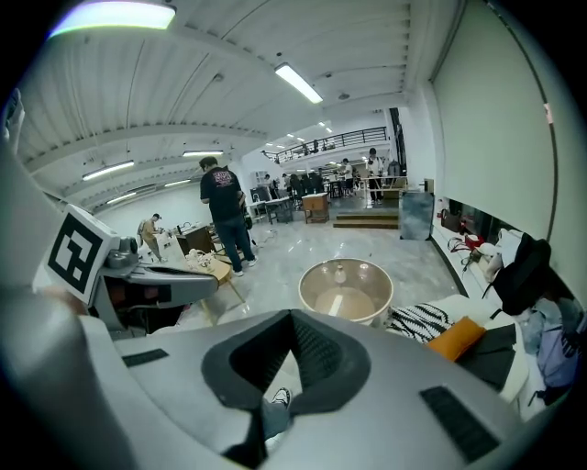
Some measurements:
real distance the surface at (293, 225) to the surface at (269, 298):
2.7 meters
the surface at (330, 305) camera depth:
1.0 meters
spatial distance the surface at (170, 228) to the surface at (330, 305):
6.1 meters
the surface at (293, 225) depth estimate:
3.9 meters
